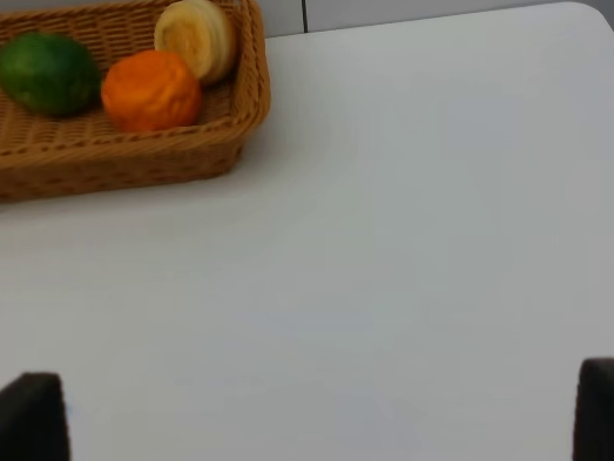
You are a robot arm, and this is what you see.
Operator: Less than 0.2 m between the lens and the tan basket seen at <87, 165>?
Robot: No.
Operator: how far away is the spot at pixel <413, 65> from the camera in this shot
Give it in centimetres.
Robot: Looks like 64 cm.
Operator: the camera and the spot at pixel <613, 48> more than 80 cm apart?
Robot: No.
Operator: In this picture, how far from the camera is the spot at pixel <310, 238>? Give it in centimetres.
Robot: The camera is 50 cm from the spot at pixel <310, 238>.
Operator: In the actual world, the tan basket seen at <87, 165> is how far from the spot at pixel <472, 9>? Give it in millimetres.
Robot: Roughly 399 mm in a straight line.
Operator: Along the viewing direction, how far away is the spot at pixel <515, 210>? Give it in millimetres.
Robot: I'd say 504 mm.
